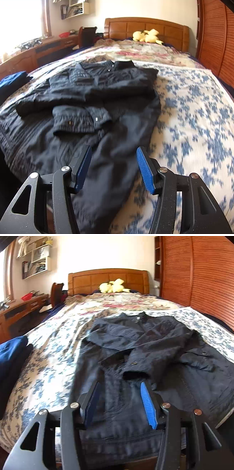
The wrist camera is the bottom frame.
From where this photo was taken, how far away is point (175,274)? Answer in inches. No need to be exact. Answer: About 44in
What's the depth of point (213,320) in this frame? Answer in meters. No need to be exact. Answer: About 0.61m
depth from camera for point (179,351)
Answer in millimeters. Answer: About 298mm
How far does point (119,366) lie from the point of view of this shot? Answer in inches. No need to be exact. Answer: About 11in
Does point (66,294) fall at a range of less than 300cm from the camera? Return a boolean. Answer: True
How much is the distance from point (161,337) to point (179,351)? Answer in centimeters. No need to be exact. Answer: About 12cm
